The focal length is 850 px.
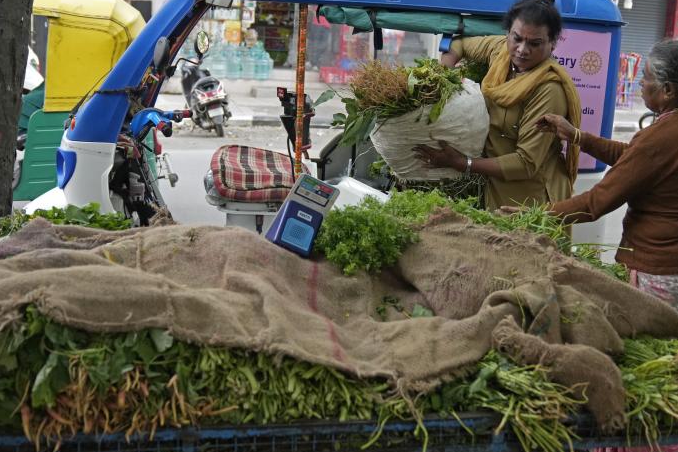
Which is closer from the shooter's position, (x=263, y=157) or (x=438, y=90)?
(x=438, y=90)

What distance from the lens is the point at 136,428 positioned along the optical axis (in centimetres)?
213

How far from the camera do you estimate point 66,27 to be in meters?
6.99

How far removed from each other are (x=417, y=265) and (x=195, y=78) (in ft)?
33.2

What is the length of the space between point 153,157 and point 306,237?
3.87 m

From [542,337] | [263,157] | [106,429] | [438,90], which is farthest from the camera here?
[263,157]

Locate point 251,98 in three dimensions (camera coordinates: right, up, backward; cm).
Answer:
(-173, 251, -1685)

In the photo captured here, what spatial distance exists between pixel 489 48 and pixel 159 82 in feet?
6.86

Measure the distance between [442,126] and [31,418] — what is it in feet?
7.64

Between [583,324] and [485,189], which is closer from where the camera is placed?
[583,324]

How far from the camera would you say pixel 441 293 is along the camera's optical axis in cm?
278

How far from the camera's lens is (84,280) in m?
2.23

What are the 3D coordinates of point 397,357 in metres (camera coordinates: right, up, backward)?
(0.17, -0.37, -2.42)

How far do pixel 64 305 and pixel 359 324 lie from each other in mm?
921

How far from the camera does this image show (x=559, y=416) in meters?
2.32

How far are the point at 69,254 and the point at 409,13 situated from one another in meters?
3.25

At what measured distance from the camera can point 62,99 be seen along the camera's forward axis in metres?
7.05

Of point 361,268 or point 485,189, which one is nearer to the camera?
point 361,268

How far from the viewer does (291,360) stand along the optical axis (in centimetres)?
230

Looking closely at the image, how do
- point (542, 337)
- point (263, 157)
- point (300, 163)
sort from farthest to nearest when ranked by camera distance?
point (263, 157), point (300, 163), point (542, 337)

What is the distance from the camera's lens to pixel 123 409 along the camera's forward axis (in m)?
2.14

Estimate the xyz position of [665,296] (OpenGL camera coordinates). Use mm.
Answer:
(1307, -284, -3473)

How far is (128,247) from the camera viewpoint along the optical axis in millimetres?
2679
